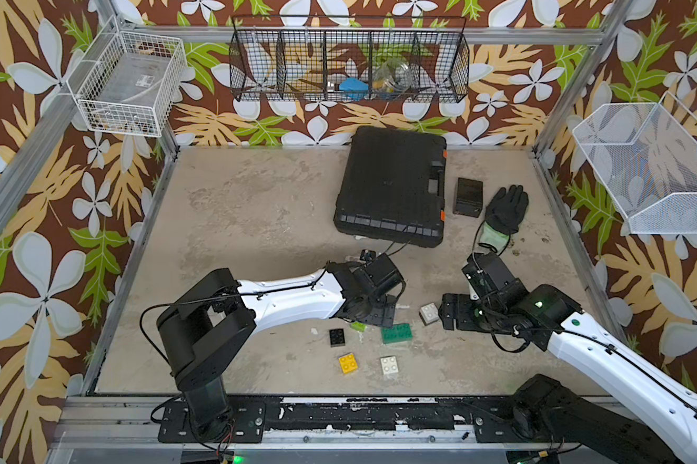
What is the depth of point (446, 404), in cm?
78.1
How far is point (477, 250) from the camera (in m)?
1.005
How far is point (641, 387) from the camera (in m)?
0.456
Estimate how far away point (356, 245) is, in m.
1.017
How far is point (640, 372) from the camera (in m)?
0.465
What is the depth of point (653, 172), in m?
0.816
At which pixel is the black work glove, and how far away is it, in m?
(504, 213), 1.055 m
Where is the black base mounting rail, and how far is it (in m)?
(239, 423), 0.751 m
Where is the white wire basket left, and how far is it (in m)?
(130, 81), 0.869 m
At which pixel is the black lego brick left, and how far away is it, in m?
(336, 337), 0.845 m
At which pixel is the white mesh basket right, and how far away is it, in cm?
(659, 173), 80.4 cm
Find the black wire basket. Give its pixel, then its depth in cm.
(326, 59), 98.8 cm
